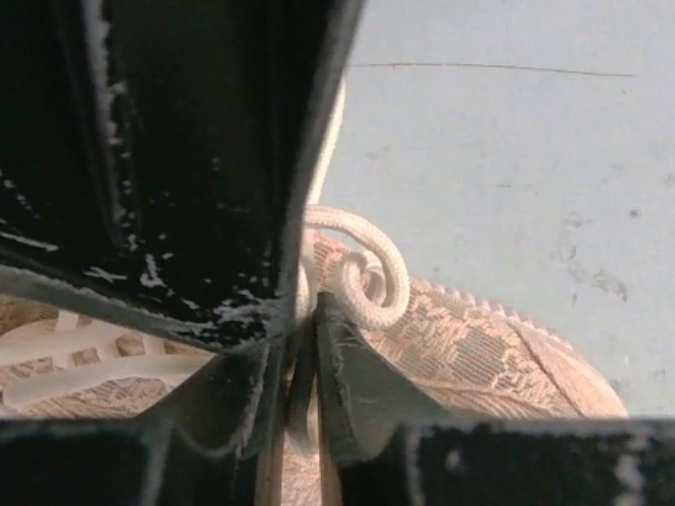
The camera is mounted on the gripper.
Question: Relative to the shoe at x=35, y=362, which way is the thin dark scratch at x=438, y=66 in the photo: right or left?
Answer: right

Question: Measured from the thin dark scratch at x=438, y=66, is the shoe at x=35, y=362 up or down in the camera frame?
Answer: down

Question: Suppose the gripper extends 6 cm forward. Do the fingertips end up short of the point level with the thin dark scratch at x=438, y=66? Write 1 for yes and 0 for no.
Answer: 1

